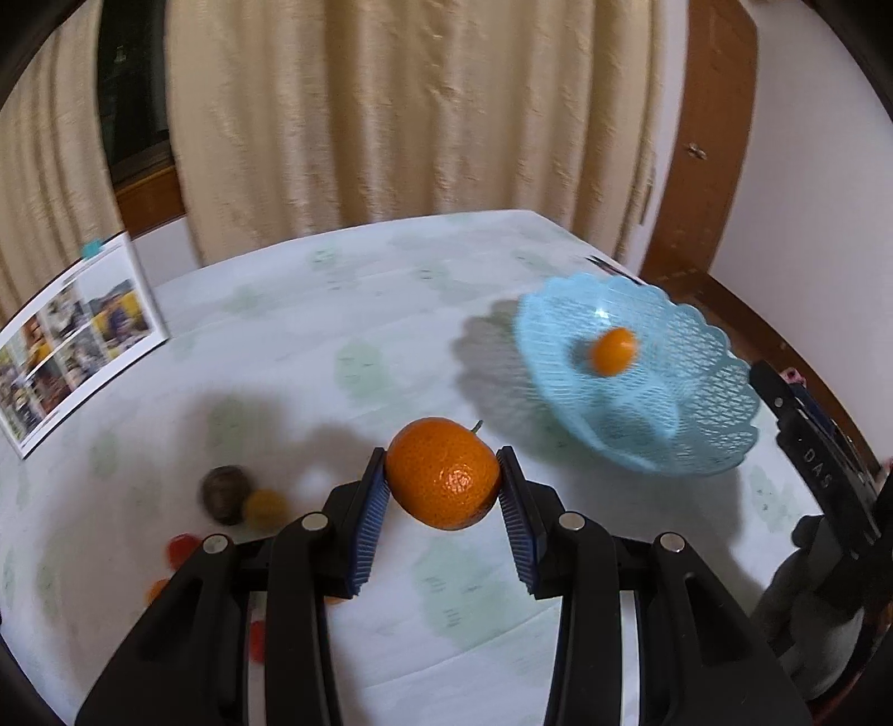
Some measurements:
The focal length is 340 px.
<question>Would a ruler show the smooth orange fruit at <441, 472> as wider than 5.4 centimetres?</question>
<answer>Nope</answer>
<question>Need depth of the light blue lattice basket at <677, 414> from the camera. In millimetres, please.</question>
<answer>~245 millimetres</answer>
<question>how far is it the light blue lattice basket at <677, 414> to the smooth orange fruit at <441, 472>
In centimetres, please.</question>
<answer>~25.0 centimetres</answer>
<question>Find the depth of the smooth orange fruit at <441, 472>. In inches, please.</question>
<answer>~3.9 inches</answer>
